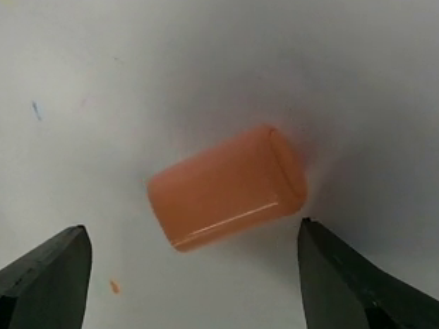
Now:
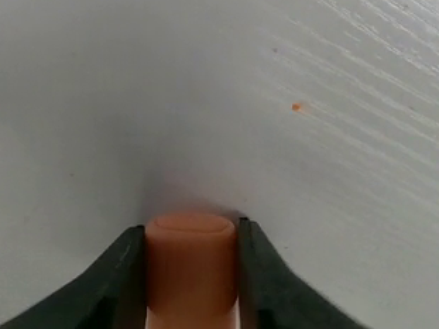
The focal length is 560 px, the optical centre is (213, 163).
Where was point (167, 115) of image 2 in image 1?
out of view
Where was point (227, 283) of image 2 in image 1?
moved
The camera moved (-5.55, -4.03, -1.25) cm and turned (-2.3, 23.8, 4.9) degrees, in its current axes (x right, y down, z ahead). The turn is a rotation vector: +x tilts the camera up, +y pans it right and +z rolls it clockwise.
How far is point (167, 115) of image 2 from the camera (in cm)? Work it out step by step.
In image 1: out of view, so can't triangulate
Depth by eye ~ 14.4 cm
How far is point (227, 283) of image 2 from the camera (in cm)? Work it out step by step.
In image 1: it moved, so can't triangulate
Depth by eye ~ 13.3 cm
